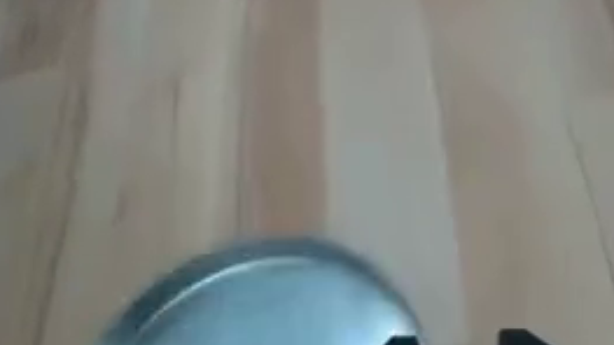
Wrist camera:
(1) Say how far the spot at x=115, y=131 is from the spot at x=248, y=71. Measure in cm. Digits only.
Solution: 6.0
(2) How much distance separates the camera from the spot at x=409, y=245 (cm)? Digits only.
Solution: 23.3
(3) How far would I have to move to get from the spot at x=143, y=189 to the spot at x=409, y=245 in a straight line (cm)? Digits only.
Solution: 11.1
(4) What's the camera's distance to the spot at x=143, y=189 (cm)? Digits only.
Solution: 29.2
